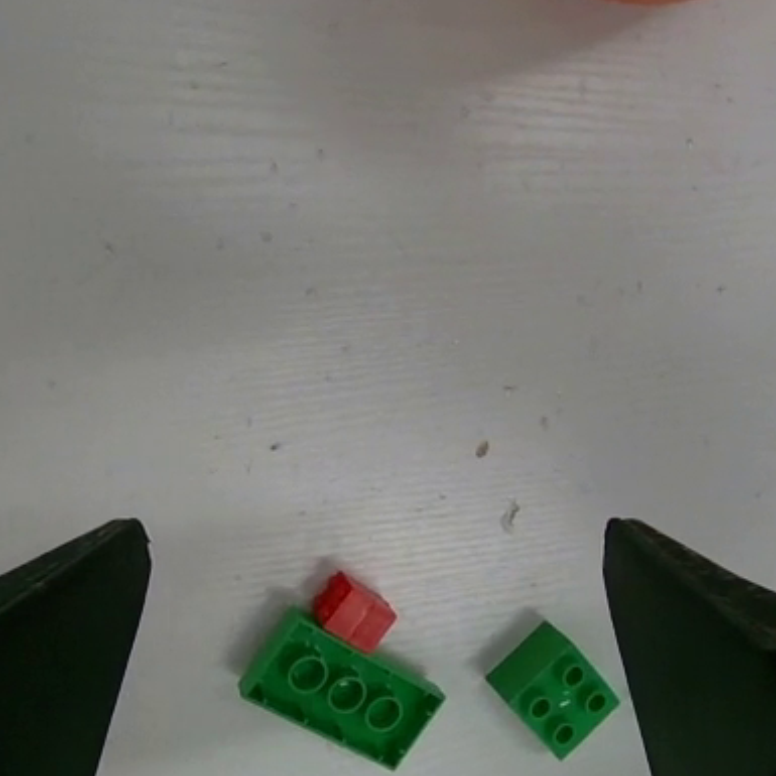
In the real world, how wide is the small red brick near <353, 607>, in millimetres? Leave out the unit. -> 25
